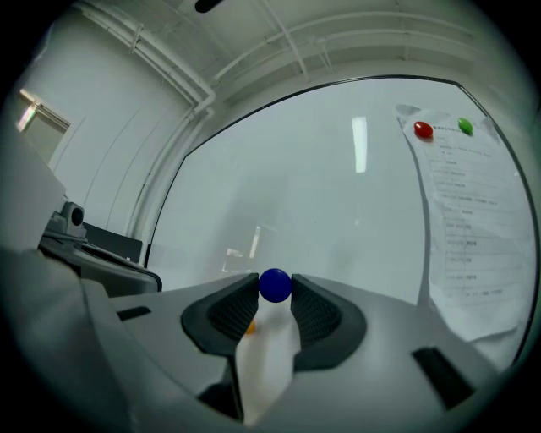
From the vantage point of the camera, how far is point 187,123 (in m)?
1.26

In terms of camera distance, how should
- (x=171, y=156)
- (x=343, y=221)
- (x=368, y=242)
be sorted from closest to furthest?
1. (x=368, y=242)
2. (x=343, y=221)
3. (x=171, y=156)

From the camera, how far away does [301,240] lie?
145 mm

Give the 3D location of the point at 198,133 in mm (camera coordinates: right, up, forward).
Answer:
(-1010, 1098, 1417)

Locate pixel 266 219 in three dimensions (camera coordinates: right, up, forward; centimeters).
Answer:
(-0.9, -0.7, 18.2)

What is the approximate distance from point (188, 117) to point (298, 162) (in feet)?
6.44

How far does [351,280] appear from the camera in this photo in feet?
0.34

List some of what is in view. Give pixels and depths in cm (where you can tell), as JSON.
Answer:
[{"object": "small blue magnet", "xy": [275, 284], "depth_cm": 10.4}, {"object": "orange magnet", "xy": [250, 327]}, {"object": "printed sheet", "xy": [460, 220]}]

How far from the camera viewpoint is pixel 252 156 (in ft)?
0.84

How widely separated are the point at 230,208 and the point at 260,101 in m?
1.76

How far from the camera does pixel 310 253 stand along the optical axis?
0.441 feet

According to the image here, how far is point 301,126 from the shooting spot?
21.4cm

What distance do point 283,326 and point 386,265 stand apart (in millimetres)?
125

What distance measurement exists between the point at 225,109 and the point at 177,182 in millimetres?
2092

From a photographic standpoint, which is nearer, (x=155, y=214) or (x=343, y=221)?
(x=343, y=221)

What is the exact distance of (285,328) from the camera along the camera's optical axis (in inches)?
4.52

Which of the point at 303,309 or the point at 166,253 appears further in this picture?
the point at 166,253

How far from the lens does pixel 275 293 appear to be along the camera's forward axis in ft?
0.34
